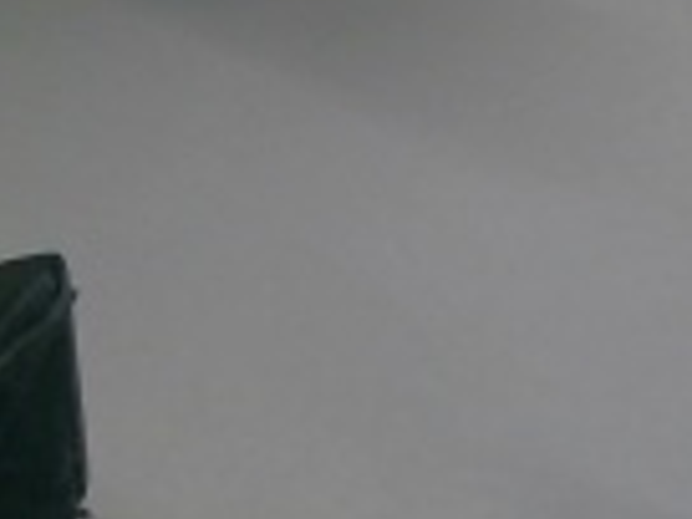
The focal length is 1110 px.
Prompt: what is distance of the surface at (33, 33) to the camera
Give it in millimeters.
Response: about 278 mm

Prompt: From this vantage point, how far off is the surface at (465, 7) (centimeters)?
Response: about 30.8 cm

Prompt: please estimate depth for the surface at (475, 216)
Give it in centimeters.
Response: about 23.5 cm

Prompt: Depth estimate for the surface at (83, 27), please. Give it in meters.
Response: about 0.283 m

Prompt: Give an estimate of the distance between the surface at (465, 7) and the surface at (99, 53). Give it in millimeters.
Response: about 101 mm

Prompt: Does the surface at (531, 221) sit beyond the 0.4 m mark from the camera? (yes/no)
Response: no

